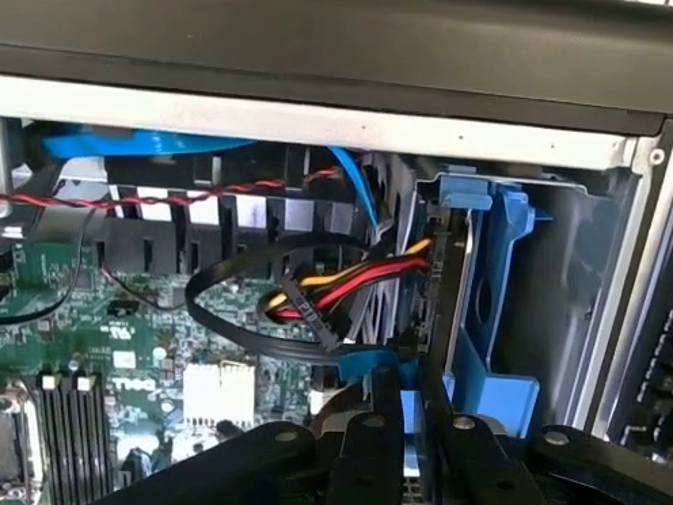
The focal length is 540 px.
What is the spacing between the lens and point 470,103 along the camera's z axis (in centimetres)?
15.0

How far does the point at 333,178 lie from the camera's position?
22.6 cm

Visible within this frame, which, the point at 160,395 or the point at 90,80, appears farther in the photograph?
the point at 160,395

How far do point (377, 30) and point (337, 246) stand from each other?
11.7 centimetres

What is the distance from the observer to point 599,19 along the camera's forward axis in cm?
14.6

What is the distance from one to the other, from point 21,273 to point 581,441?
1.079ft

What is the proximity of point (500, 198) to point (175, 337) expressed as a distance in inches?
9.09

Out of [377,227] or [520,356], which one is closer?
[377,227]

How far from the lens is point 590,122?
0.501 feet

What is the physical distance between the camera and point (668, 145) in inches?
6.13

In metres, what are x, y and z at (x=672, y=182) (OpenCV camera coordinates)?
(0.223, -0.046, 0.340)

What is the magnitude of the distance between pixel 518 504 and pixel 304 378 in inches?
11.42

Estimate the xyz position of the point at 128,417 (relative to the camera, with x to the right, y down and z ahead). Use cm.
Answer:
(-13.9, 11.0, 36.6)

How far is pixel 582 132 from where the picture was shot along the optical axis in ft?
0.506

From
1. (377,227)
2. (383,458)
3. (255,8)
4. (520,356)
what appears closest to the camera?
(383,458)

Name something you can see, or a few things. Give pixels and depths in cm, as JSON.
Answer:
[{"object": "disk", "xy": [444, 297], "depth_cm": 19.1}, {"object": "computer case", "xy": [341, 40], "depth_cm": 14.3}]

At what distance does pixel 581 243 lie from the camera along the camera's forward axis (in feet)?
0.670

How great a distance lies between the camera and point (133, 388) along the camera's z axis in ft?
1.177
